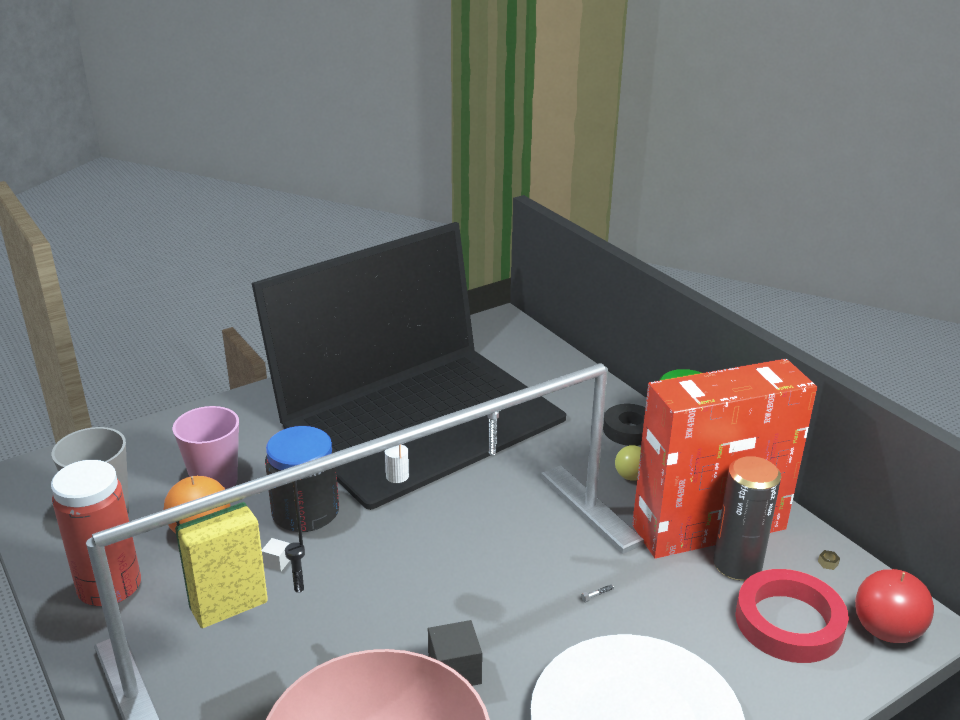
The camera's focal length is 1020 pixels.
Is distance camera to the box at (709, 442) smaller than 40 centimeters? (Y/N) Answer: N.
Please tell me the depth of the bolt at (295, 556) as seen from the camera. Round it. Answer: About 98 centimeters.
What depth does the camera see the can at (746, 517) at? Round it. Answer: About 106 centimeters.
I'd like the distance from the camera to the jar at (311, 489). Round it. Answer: About 114 centimeters.
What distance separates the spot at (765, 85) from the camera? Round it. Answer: About 340 centimeters.
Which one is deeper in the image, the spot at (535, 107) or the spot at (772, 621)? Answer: The spot at (535, 107).
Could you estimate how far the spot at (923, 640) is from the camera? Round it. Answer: About 104 centimeters.
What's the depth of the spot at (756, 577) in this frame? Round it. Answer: About 108 centimeters.
